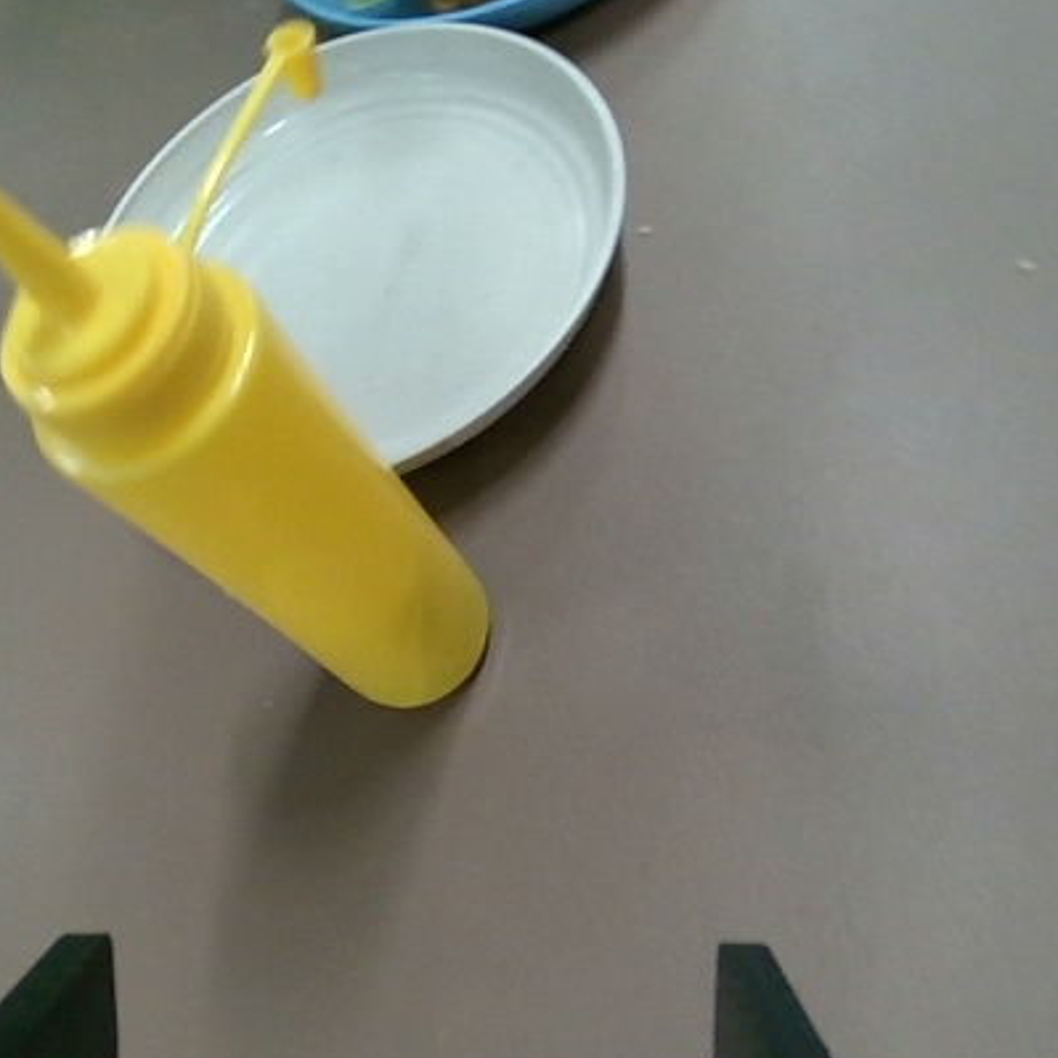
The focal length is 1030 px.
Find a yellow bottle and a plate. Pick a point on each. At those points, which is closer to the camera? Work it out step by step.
Yellow bottle: pixel (157, 380), depth ≈ 16.1 cm
Plate: pixel (422, 216), depth ≈ 35.9 cm
Compare the depths: 16.1 < 35.9
Closer: yellow bottle
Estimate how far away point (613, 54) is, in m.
0.37
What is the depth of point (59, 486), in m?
0.36
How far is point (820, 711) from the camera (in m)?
0.25
